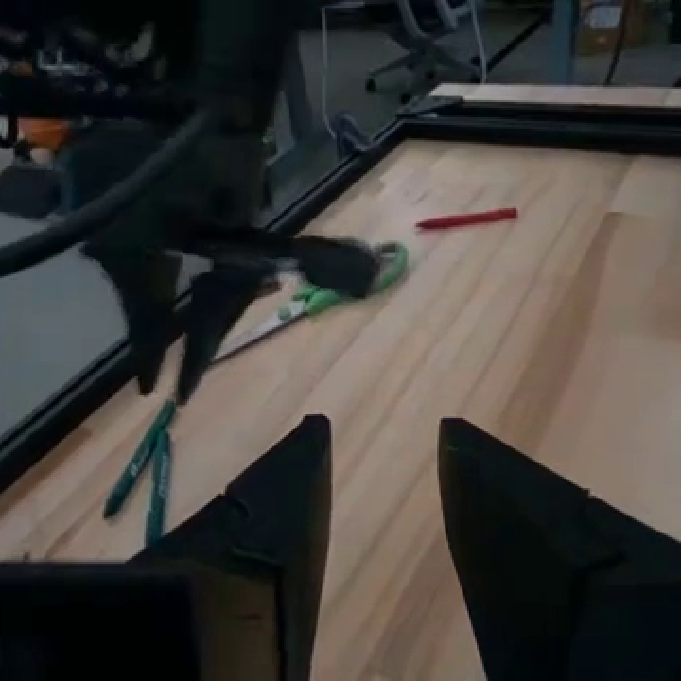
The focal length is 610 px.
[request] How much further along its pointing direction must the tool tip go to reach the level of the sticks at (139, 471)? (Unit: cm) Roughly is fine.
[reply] 22 cm
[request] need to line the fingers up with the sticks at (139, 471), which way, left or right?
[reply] left
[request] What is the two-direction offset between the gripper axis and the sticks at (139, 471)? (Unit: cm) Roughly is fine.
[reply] left: 13 cm, down: 14 cm
